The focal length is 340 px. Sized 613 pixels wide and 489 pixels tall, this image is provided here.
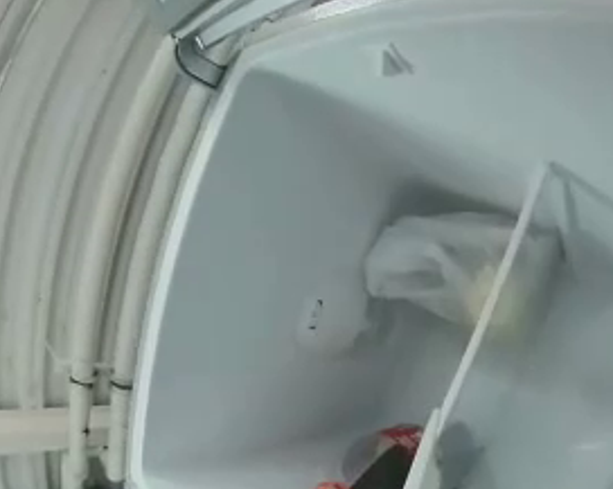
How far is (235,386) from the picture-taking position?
0.363 m

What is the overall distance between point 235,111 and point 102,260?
1120 millimetres

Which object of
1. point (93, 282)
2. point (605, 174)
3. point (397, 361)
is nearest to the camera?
point (605, 174)

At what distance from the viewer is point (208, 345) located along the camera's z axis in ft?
1.108

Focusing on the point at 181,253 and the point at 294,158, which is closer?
the point at 181,253

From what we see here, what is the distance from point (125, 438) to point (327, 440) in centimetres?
123.5

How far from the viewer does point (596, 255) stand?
0.331m

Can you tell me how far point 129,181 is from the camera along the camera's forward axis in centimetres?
126.4

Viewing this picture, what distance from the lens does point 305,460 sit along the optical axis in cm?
40.0

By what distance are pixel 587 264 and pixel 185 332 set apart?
1.614 feet

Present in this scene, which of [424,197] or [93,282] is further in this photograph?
[93,282]

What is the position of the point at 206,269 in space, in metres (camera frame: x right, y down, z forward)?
(-0.093, 0.020, 0.328)

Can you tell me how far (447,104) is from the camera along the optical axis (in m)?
0.247

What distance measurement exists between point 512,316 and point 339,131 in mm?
270

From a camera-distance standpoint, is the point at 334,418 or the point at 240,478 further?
the point at 334,418

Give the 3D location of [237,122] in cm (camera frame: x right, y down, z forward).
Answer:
(-6.1, -10.8, 32.2)

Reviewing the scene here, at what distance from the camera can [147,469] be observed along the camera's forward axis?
307mm

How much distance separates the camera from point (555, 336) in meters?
0.401

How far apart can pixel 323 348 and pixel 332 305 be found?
0.059 metres

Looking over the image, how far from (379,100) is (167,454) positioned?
395 millimetres

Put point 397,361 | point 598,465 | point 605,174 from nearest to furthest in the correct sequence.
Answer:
point 605,174 < point 598,465 < point 397,361

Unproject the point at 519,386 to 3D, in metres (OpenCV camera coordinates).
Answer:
(0.317, 0.197, 0.414)

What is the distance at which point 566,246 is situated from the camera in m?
0.359
